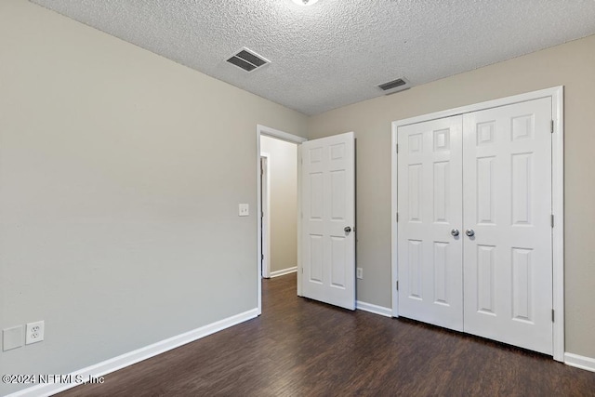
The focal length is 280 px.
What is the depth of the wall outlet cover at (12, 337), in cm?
164.4
